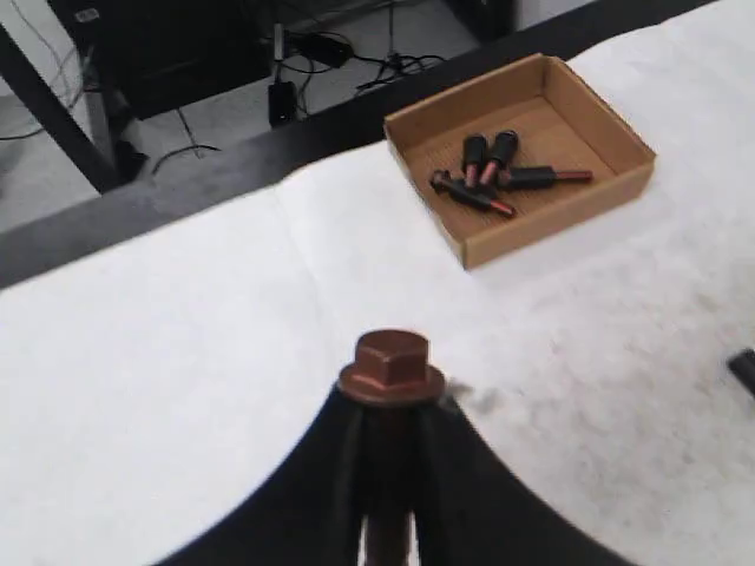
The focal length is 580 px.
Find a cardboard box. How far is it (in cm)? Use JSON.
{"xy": [536, 97], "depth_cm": 53.5}
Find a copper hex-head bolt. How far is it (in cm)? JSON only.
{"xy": [389, 374], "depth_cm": 10.7}
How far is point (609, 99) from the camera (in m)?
0.52
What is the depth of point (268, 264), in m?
0.47
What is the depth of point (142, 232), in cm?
51.5
